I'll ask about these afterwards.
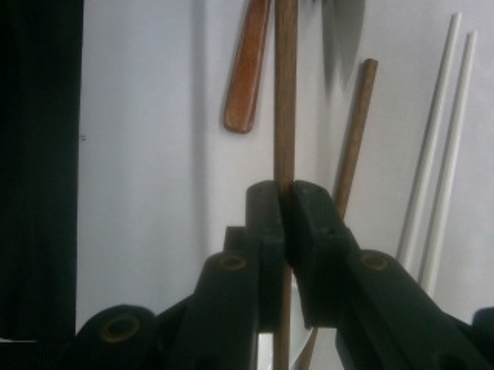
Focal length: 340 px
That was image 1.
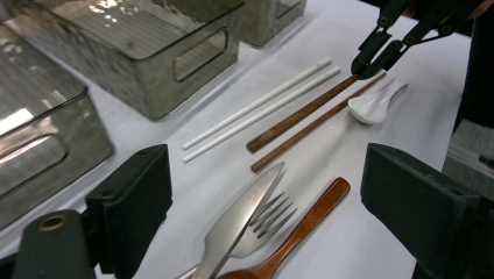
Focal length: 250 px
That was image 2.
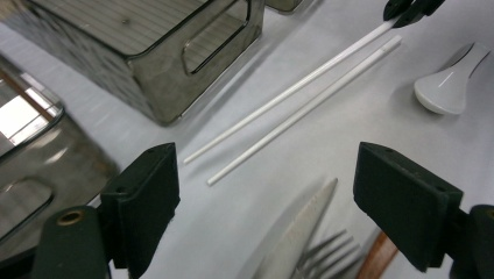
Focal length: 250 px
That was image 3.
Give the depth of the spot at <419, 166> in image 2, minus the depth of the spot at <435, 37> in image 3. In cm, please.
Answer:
-19.4cm
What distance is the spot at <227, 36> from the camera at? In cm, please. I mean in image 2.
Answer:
approximately 28.6cm
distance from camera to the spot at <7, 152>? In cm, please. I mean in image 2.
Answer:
approximately 15.7cm
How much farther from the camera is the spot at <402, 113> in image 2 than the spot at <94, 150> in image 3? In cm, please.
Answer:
15.5cm
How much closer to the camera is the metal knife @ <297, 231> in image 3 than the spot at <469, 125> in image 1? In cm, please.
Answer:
3.5cm
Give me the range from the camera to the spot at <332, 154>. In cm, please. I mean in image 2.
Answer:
approximately 25.9cm
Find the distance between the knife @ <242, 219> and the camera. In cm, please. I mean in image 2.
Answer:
approximately 20.0cm
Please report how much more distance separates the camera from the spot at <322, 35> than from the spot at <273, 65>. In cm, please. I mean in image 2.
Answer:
approximately 6.1cm
